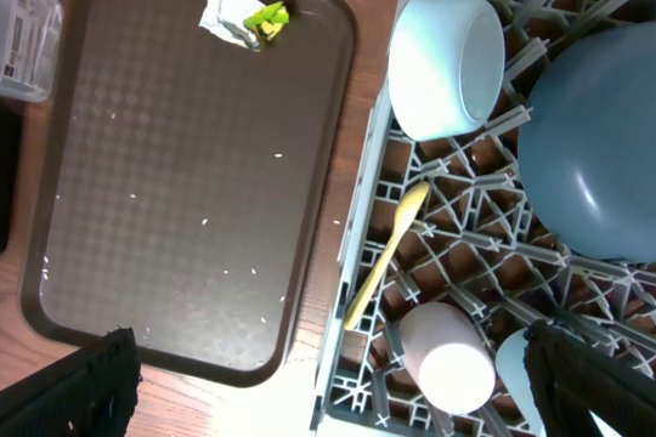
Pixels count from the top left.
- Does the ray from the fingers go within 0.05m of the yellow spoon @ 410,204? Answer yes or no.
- No.
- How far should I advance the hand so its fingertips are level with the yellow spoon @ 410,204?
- 0.264m.
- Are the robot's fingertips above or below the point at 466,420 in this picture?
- Above.
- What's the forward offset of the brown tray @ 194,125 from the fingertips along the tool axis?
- 0.343m.
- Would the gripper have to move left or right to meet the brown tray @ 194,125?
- Left.
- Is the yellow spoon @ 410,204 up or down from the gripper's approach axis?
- Down.
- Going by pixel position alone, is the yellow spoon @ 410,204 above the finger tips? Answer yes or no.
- Yes.
